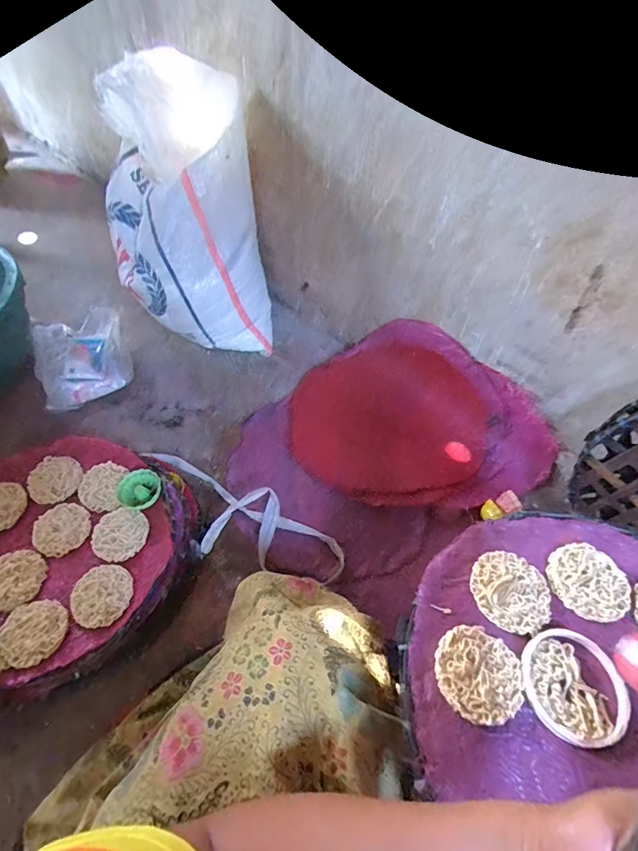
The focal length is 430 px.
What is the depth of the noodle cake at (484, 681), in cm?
38.6
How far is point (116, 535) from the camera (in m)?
0.602
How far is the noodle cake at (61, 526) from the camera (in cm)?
61.4
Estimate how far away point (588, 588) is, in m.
0.434
